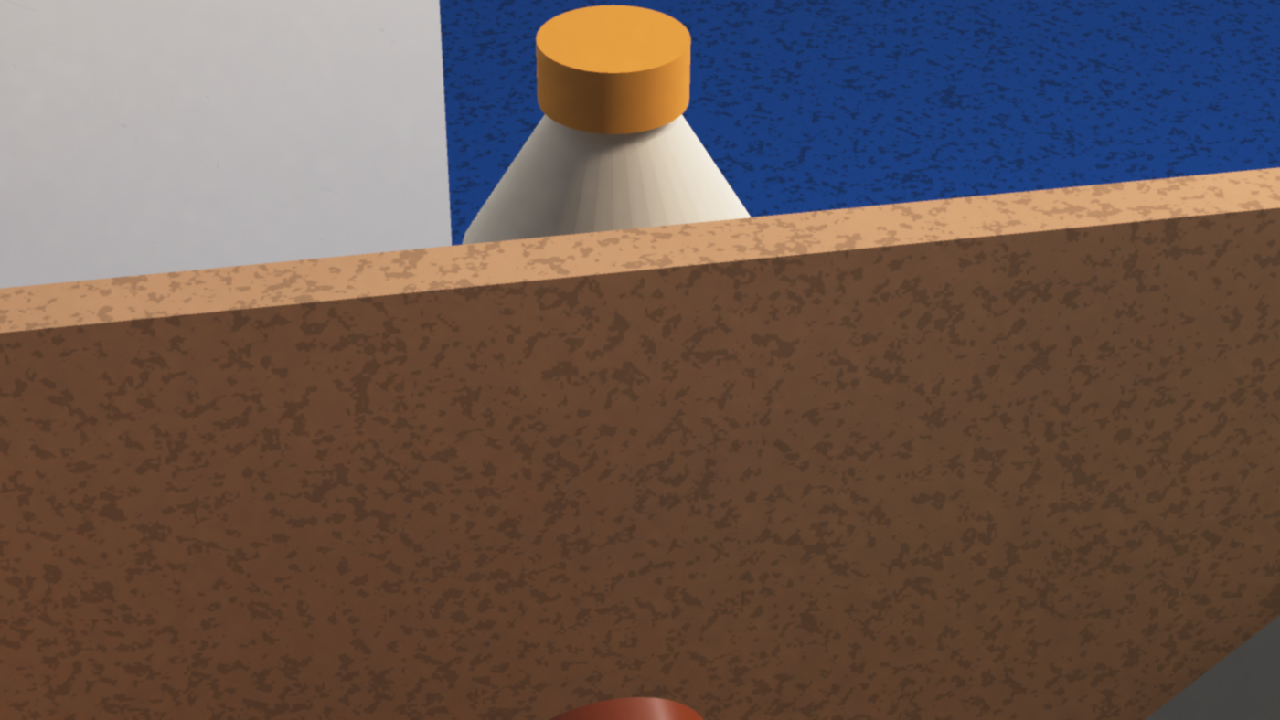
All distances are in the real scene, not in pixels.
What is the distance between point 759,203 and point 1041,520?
5.952ft

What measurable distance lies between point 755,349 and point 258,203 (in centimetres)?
37.6

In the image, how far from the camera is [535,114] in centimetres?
231.0

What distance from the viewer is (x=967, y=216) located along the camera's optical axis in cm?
31.8

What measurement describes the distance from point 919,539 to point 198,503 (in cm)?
11.8

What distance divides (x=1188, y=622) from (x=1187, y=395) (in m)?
0.052

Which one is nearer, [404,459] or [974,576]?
[404,459]

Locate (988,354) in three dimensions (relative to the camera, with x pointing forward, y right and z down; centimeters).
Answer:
(32.6, 5.5, -0.1)

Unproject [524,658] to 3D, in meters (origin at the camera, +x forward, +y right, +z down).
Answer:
(0.343, -0.019, 0.050)

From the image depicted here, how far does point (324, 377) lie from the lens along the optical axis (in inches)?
11.97

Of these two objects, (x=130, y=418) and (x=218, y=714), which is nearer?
(x=130, y=418)

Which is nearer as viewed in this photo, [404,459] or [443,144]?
[404,459]

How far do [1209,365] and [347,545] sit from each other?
0.142 m

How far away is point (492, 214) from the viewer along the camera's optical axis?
1.368 feet

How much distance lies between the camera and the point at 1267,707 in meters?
0.236

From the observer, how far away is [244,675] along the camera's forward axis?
1.093 feet

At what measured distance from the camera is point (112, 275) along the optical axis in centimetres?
63.3

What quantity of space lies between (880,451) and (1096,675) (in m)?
0.072

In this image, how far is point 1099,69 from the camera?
2412mm

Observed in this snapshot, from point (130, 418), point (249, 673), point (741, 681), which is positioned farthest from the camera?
point (741, 681)

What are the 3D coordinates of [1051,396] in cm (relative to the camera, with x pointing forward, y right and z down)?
(33.3, 6.6, 0.6)

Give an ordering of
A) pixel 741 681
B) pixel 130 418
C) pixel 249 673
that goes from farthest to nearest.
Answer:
pixel 741 681
pixel 249 673
pixel 130 418

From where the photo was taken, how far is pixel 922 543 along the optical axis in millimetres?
346
